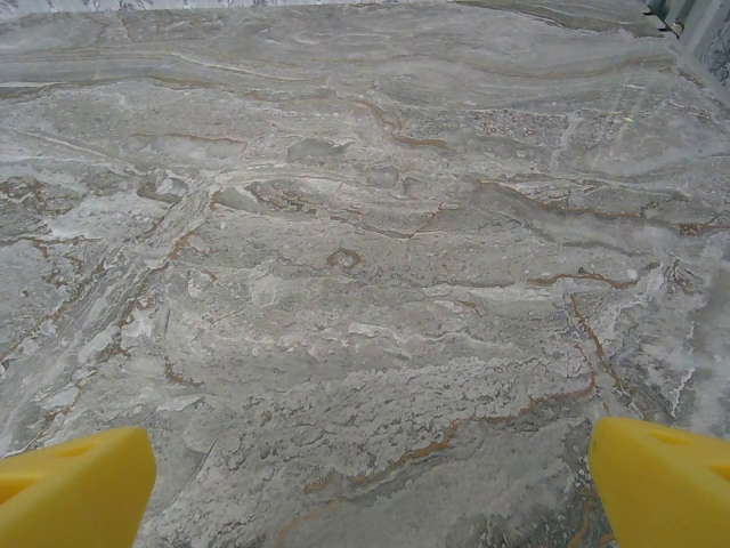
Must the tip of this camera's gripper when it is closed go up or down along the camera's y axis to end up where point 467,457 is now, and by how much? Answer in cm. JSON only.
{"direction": "down", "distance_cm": 2.4}

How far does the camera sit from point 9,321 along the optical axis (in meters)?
0.18

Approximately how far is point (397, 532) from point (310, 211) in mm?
139

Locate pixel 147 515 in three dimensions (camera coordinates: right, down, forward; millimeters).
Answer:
(-67, 74, 134)

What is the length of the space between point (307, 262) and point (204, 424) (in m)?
0.08

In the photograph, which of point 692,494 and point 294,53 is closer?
point 692,494

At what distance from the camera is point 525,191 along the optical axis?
220 mm

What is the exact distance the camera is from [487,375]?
161 mm

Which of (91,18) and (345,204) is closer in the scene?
(345,204)

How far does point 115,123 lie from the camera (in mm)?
259

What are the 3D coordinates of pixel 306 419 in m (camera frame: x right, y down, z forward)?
(-0.021, 0.050, 0.152)

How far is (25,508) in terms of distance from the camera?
6.2cm

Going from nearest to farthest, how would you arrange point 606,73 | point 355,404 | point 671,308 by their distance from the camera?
point 355,404 → point 671,308 → point 606,73

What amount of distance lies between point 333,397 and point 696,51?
14.60 inches

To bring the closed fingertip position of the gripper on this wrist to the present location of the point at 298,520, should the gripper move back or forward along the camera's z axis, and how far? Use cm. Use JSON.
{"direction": "forward", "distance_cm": 4.0}

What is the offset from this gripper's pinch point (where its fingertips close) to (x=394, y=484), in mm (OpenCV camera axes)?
(7, 31, 46)

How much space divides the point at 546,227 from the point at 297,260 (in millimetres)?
115

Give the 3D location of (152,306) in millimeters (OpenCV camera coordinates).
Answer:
(-88, 13, 181)

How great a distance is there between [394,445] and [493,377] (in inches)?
1.72

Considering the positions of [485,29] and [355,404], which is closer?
[355,404]

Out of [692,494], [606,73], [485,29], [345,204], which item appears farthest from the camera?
[485,29]

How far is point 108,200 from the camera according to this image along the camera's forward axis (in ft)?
0.72

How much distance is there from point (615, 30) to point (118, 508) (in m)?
0.40

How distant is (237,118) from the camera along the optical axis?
10.27 inches

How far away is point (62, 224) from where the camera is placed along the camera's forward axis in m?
0.21

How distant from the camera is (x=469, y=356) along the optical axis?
16.5 centimetres

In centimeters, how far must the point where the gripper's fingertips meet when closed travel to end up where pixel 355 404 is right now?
6.2
